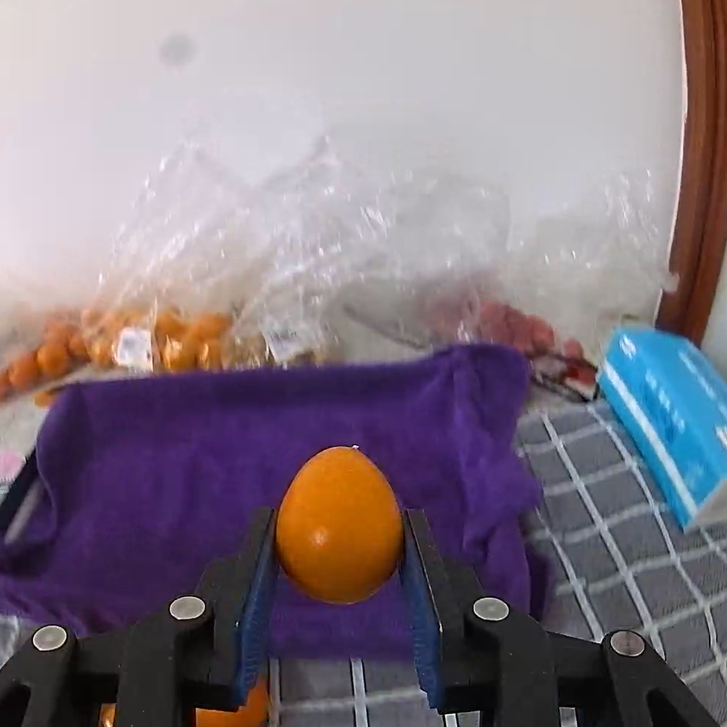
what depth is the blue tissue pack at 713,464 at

Roughly 0.204 metres from the viewpoint.

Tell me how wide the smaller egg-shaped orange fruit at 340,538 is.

Maybe 0.032 metres.

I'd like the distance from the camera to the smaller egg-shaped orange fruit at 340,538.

0.096 metres, roughly.

